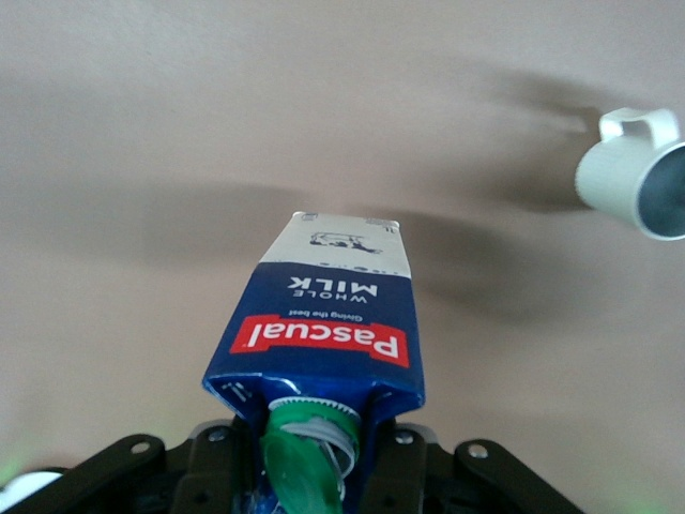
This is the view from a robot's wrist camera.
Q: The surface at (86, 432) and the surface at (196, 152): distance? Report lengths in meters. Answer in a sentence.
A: They're about 0.407 metres apart.
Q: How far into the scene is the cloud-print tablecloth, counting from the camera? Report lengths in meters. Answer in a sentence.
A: No cloud-print tablecloth in view, so I can't say.
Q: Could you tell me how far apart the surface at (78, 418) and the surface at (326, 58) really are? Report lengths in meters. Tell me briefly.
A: Close to 0.535 metres.
